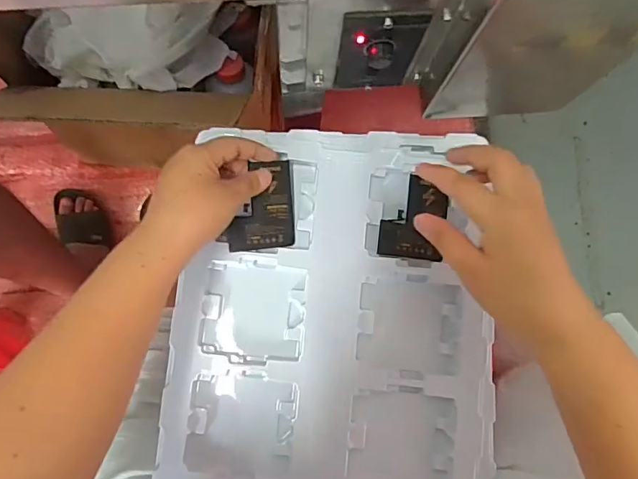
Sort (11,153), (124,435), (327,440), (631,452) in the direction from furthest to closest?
(11,153), (124,435), (327,440), (631,452)

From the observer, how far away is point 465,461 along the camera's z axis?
0.399m

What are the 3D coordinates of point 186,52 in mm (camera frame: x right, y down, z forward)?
(-200, -280, 708)

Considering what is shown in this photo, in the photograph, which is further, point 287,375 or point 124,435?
point 124,435

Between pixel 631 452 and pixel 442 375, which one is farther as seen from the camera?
pixel 442 375

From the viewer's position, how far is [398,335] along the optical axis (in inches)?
16.55

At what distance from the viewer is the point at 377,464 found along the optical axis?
0.402m

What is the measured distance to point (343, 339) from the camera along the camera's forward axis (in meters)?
0.412

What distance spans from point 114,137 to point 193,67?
0.189 meters

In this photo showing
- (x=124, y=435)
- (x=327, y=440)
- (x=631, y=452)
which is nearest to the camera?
(x=631, y=452)

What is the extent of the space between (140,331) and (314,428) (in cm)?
18.4

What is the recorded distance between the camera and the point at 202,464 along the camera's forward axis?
38.8cm

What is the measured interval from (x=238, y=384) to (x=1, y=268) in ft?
1.503

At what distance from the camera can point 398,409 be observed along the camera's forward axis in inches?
16.26

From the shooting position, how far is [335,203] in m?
0.427

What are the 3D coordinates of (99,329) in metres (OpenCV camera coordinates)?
(-0.127, 0.052, 0.263)

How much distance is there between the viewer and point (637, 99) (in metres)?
1.071

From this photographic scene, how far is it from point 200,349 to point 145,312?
11.5 cm

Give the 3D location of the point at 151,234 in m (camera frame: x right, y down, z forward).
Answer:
(-0.116, -0.003, 0.321)

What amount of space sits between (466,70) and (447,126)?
562 millimetres

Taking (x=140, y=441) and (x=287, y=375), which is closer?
(x=287, y=375)

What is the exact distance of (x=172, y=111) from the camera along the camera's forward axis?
30.40 inches

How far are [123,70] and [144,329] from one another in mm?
504
